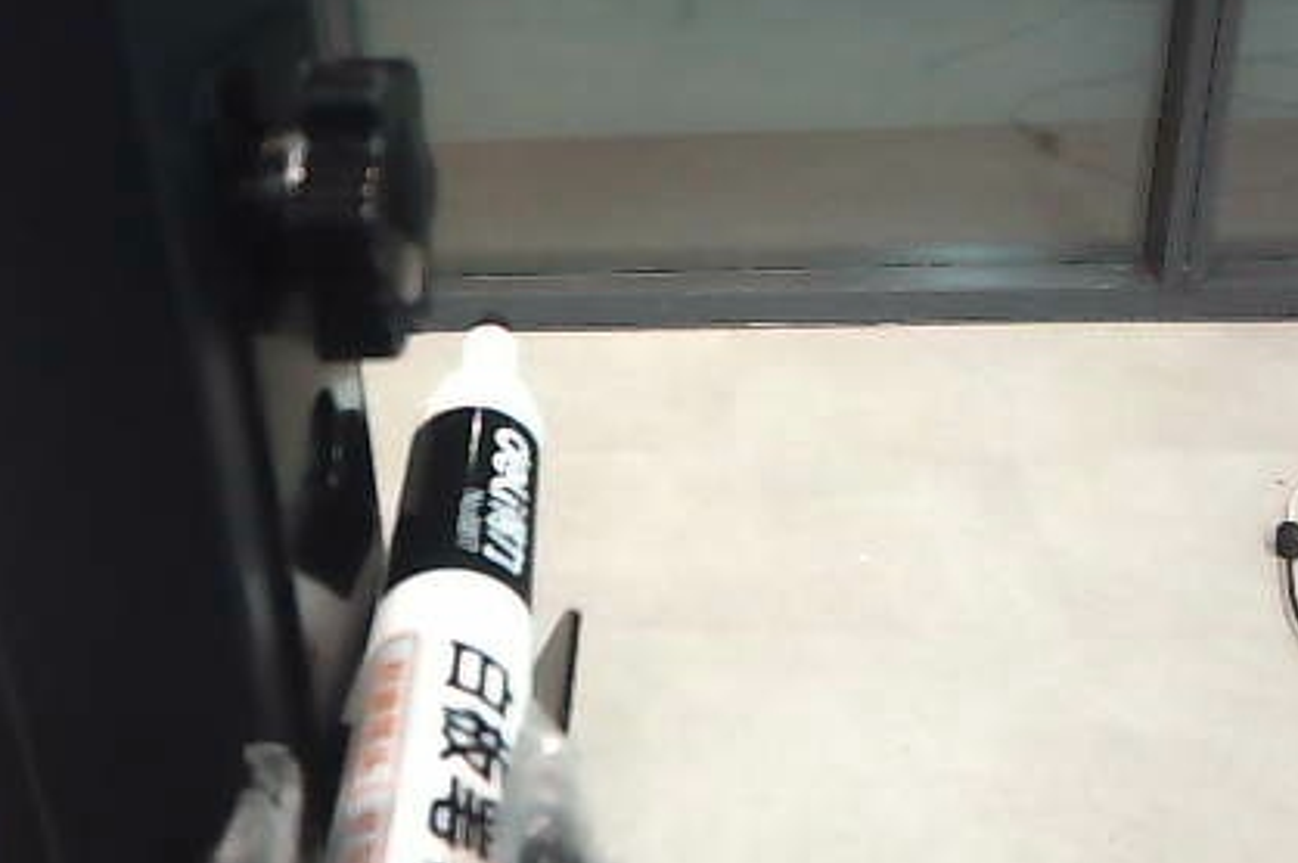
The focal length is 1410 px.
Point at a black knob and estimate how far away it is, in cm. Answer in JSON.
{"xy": [349, 175], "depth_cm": 9.7}
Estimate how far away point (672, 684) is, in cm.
129.4
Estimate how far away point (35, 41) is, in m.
0.082
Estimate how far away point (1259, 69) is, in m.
1.684
